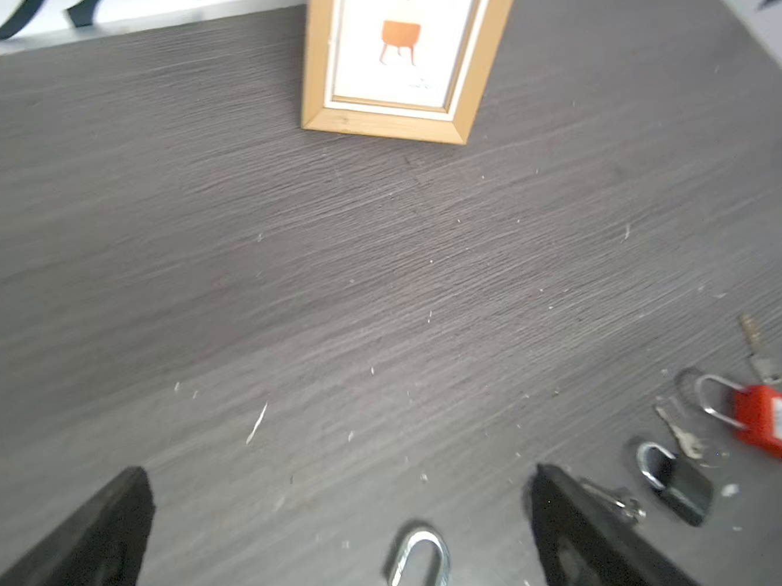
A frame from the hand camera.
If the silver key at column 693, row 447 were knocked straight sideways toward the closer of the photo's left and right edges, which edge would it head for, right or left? right
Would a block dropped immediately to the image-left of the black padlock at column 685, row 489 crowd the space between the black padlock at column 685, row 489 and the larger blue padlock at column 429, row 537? yes
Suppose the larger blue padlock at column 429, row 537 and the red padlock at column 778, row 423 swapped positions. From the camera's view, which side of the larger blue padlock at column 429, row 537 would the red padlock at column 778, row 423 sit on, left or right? left
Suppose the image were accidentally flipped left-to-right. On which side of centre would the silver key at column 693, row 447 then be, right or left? left
